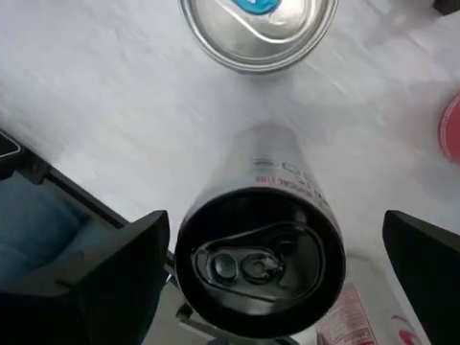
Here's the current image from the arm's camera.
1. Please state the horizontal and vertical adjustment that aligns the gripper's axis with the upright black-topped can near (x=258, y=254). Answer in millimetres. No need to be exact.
9 millimetres to the left, 2 millimetres down
